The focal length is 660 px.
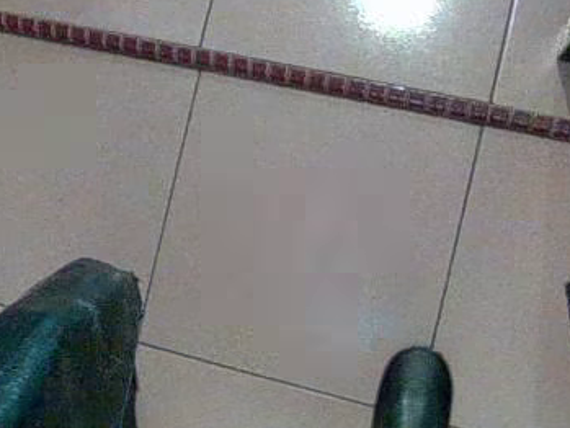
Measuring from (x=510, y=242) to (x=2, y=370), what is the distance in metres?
0.621

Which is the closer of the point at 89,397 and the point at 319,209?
the point at 89,397

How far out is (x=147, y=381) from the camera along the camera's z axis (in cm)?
72.0

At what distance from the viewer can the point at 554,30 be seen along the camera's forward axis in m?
0.644

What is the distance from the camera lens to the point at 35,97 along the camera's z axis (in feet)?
2.422

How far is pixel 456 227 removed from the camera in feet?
2.120

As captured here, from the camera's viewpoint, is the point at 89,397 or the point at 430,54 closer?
the point at 89,397

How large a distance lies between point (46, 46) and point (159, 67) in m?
0.136

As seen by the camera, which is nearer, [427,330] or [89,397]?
[89,397]

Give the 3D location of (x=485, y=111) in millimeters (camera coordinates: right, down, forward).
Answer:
(196, -99, 643)

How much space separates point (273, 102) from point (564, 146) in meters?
0.293

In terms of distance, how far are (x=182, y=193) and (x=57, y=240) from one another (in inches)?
5.88

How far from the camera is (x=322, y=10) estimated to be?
68.0 centimetres

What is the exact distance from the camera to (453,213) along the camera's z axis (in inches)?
25.51

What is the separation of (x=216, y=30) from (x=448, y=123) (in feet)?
0.856

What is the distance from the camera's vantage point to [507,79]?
646 millimetres

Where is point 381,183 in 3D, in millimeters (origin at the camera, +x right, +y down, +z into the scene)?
(97, -30, 664)

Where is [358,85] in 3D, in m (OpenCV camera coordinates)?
(0.074, -0.128, 0.669)

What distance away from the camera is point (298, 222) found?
675mm

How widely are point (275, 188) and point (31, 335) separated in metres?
0.615

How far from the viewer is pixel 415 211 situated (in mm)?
655
